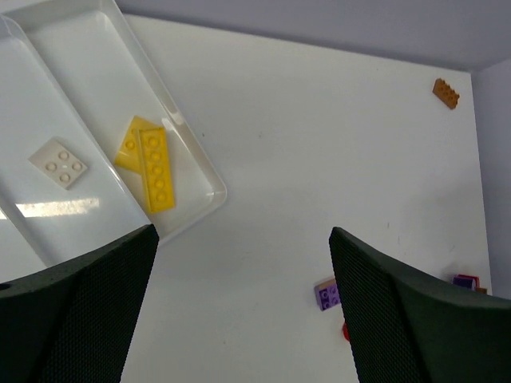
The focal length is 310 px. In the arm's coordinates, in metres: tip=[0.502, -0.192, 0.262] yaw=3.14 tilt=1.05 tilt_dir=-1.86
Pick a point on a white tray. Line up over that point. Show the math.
White tray: at (88, 45)
Spot straight below the gripper: (160, 225)
Offset right in the picture: about -0.087 m
Offset up in the picture: about 0.199 m
Picture right, in the arm's axes = (cos(yaw), sin(yaw)) = (cos(3.14), sin(3.14)) = (-1.000, 0.002)
Picture up, in the arm's axes = (-sin(yaw), cos(yaw)) = (-0.002, -1.000)
Move = offset right * picture right + offset up * picture up = -0.087 * (-1.000, 0.002) + 0.199 * (-0.002, -1.000) = (0.087, -0.199) m
Goal = tip + move = (0.502, -0.192) + (0.087, -0.199) = (0.589, -0.391) m
Length of the move = sqrt(0.087^2 + (-0.199)^2) = 0.217 m
Lined up before moving (within 0.02 m)? 0.217 >= 0.02, so no
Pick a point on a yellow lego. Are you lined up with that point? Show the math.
Yellow lego: at (155, 167)
Spot straight below the gripper: (160, 225)
Offset right in the picture: about -0.012 m
Offset up in the picture: about 0.065 m
Picture right, in the arm's axes = (cos(yaw), sin(yaw)) = (cos(3.14), sin(3.14)) = (-1.000, 0.002)
Picture up, in the arm's axes = (-sin(yaw), cos(yaw)) = (-0.002, -1.000)
Move = offset right * picture right + offset up * picture up = -0.012 * (-1.000, 0.002) + 0.065 * (-0.002, -1.000) = (0.012, -0.065) m
Goal = tip + move = (0.502, -0.192) + (0.012, -0.065) = (0.514, -0.257) m
Length of the move = sqrt(0.012^2 + (-0.065)^2) = 0.066 m
Lined up (within 0.02 m)? 0.066 >= 0.02, so no
